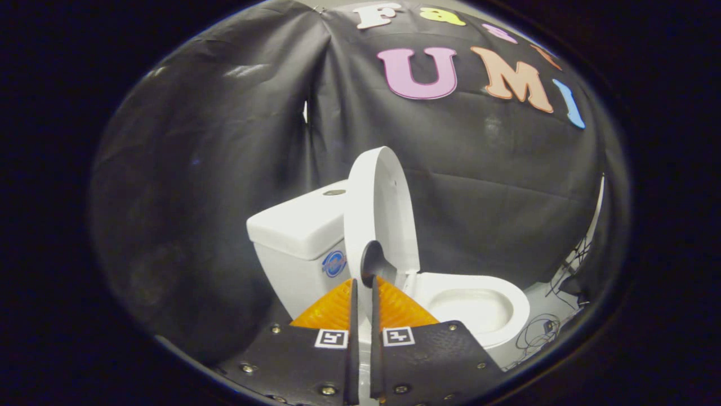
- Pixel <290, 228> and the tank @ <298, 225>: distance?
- 9 millimeters
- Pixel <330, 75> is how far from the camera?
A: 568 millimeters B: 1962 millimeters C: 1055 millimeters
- A
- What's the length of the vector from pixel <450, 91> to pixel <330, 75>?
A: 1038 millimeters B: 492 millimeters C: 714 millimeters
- B
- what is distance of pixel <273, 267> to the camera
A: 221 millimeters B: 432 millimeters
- A
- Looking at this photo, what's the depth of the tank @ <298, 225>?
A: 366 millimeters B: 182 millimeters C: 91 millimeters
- B
